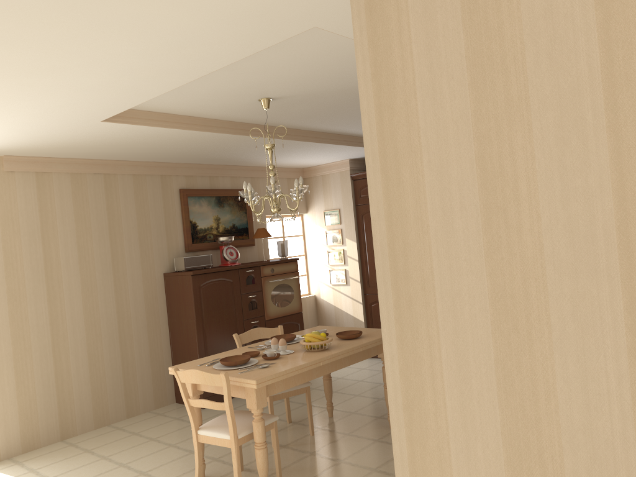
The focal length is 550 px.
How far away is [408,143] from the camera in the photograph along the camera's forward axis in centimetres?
159

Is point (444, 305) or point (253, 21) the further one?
point (253, 21)

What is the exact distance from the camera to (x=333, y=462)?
382cm

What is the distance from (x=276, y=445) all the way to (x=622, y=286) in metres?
2.85

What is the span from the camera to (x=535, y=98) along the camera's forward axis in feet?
4.41

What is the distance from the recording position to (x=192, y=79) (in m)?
3.05

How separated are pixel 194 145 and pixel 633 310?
14.1 feet

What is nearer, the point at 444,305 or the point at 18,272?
the point at 444,305

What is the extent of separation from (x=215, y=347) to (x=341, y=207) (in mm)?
2477

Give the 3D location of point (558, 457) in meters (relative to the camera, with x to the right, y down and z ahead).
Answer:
(0.60, 0.54, 1.36)

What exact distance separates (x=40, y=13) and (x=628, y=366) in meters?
2.23

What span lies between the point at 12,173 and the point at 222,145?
5.87 ft

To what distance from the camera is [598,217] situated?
4.16ft

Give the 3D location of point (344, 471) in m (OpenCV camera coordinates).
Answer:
(0.18, 1.55, 3.65)

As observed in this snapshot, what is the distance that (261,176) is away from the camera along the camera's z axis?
22.3 ft

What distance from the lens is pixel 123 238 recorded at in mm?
5401

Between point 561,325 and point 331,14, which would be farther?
point 331,14

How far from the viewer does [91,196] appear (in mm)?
5190

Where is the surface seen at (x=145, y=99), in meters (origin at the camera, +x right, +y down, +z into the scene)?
(-1.05, -0.85, 3.34)

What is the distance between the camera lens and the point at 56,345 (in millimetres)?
4857

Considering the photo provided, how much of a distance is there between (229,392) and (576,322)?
2370 mm

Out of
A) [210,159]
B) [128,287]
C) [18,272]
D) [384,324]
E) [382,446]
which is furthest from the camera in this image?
[210,159]

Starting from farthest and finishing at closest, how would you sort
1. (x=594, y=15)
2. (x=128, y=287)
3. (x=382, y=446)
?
(x=128, y=287)
(x=382, y=446)
(x=594, y=15)
